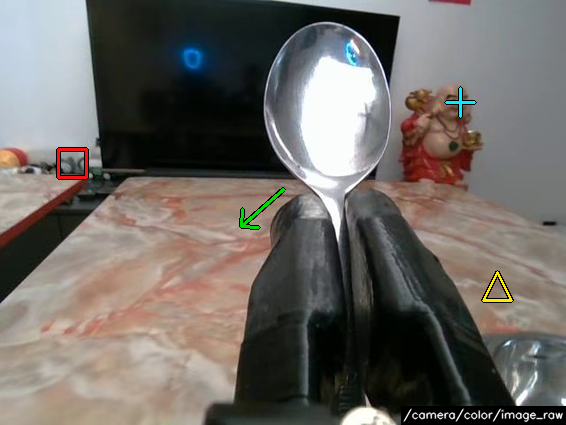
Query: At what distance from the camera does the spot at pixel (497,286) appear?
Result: 47.3 centimetres.
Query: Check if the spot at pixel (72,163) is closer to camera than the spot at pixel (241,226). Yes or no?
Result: No.
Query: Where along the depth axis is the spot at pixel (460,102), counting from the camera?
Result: 133.6 centimetres.
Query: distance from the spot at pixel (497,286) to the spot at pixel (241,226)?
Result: 39.2 centimetres.
